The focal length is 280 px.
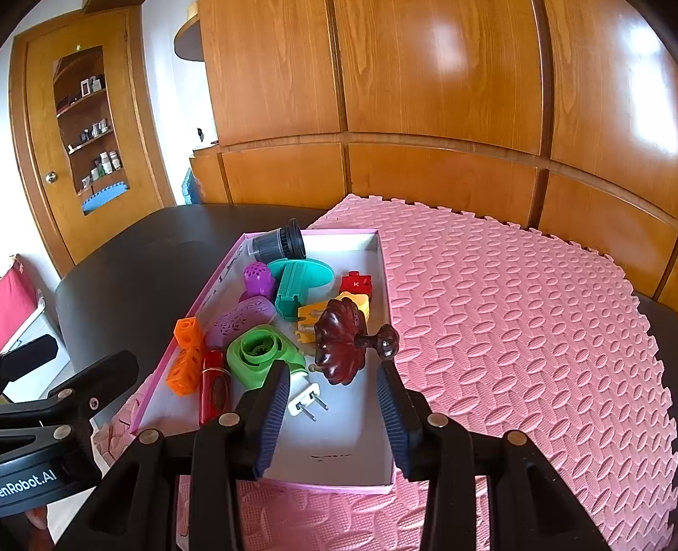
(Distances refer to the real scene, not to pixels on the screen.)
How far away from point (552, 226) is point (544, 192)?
65 mm

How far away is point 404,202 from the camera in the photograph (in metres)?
0.509

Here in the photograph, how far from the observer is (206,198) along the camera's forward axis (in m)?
0.801

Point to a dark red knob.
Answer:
[343,349]

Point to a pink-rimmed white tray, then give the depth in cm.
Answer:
(334, 478), 14.2 cm

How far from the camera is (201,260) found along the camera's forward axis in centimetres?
45.4

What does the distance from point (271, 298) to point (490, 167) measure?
16.39 inches

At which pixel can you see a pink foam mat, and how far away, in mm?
(518, 322), 246 mm

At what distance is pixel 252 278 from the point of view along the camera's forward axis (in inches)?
10.45

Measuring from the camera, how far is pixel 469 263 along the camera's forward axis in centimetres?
33.5

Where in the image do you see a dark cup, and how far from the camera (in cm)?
[278, 243], 31.3 cm

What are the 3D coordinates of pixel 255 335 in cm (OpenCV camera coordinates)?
(-6.3, 4.5, 19.9)

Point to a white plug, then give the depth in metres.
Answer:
(303, 396), 0.171 metres

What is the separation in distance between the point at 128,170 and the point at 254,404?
2.018 m

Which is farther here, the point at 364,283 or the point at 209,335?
the point at 364,283

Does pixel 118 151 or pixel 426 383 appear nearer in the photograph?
pixel 426 383

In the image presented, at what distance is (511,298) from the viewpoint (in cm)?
27.6

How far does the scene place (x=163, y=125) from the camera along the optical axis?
54.26 inches

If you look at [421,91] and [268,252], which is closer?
[268,252]

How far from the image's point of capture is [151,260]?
0.490 m

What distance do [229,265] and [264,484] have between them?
253 millimetres

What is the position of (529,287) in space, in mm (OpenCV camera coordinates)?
(242, 11, 288)
